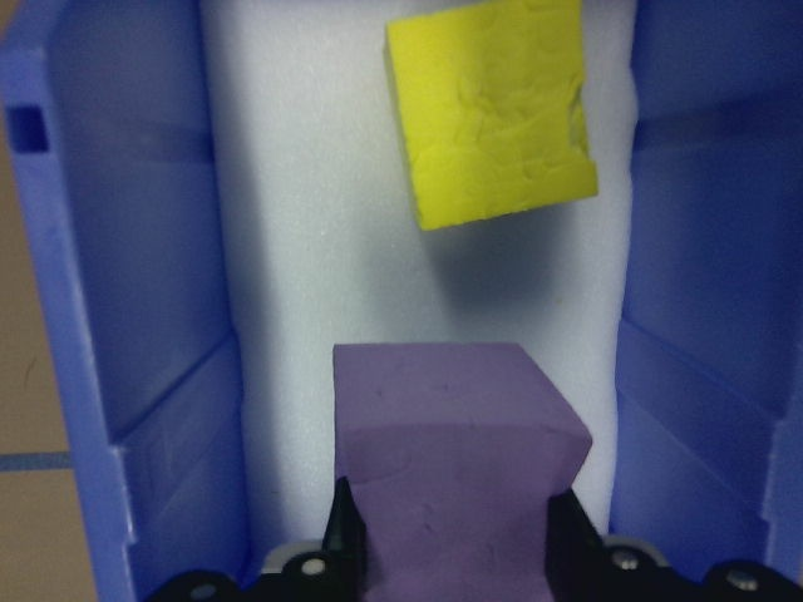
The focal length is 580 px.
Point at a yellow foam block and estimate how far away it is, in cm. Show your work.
Position in the image: (489, 72)
Edge pixels: (403, 124), (578, 94)
Span in pixels = sqrt((578 - 403)**2 + (124 - 94)**2) = 178 px
True span ~ 5.5 cm
Distance from the camera = focal length * true span / span in pixels = 580 * 5.5 / 178 = 17.9 cm
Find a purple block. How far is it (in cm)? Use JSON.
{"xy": [458, 438], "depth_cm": 13.5}
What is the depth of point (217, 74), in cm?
23.1
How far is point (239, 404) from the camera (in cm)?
25.8
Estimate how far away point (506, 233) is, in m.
0.25
